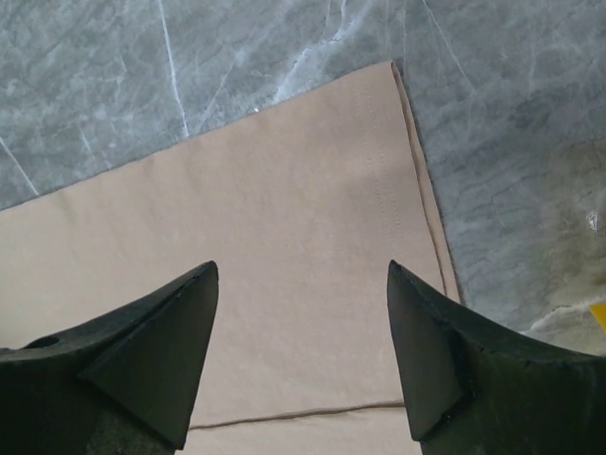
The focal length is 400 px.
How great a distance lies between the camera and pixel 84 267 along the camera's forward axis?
29.0 cm

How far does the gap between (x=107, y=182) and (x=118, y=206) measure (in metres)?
0.017

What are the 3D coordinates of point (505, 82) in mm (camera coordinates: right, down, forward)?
(89, -64, 170)

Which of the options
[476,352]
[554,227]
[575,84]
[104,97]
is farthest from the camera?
[104,97]

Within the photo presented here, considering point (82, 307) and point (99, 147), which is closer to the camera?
point (99, 147)

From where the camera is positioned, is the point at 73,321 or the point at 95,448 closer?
the point at 95,448

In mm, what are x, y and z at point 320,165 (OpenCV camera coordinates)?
(9, -33, 209)

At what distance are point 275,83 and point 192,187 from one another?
81mm

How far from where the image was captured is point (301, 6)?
184 mm

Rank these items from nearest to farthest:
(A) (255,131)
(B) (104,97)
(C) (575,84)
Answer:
(C) (575,84), (A) (255,131), (B) (104,97)

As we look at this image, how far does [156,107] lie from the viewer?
22.6 centimetres

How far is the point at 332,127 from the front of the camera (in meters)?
0.200

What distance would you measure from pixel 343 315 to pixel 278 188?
0.280ft

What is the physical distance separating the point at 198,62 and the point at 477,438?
0.680ft

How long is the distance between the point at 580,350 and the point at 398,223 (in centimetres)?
11.6

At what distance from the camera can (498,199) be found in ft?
0.615

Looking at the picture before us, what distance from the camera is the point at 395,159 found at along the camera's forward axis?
196 millimetres

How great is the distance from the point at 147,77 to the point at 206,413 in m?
0.243

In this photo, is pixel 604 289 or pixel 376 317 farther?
pixel 376 317

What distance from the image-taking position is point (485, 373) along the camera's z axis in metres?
0.060

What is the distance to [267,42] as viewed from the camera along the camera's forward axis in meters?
0.195

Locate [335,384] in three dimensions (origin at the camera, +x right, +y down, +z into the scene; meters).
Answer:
(0.021, 0.102, 0.257)

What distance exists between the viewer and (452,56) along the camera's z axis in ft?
0.566
